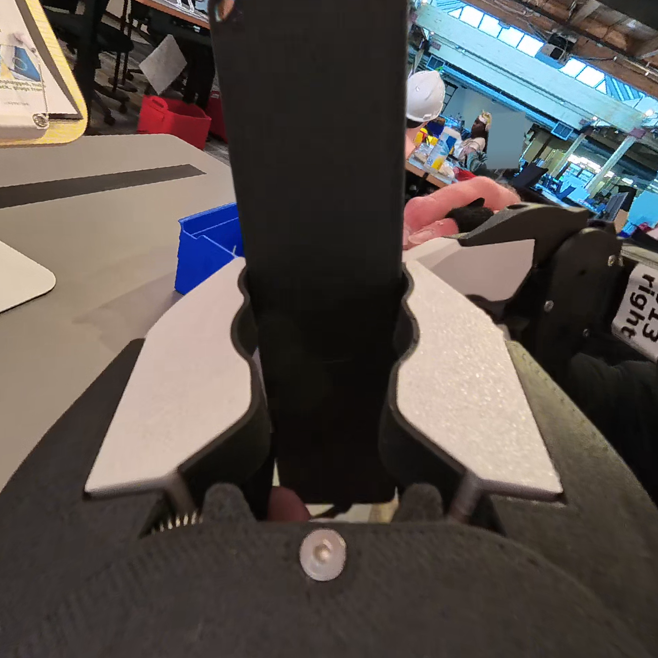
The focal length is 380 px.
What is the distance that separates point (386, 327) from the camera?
0.395 ft

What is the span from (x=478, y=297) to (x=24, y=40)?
0.453 m

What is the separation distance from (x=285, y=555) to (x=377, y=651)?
14 millimetres

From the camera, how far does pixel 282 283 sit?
0.371ft

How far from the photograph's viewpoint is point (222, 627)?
4.7 centimetres

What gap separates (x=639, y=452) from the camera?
1.217ft

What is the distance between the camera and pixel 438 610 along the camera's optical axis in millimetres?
48

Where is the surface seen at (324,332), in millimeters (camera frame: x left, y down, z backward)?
(2, 0, -121)

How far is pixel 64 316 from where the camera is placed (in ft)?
1.299

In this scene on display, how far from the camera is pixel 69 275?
0.438 m

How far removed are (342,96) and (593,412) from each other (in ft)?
1.374

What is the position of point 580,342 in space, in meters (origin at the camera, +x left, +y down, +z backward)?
(-0.133, 0.005, -0.203)

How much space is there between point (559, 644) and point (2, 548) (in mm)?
72

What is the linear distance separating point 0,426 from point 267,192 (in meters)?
0.330

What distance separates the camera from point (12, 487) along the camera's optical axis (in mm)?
63

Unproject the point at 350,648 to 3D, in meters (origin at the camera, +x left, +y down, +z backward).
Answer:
(-0.002, 0.034, -0.046)

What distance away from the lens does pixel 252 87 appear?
0.282 ft
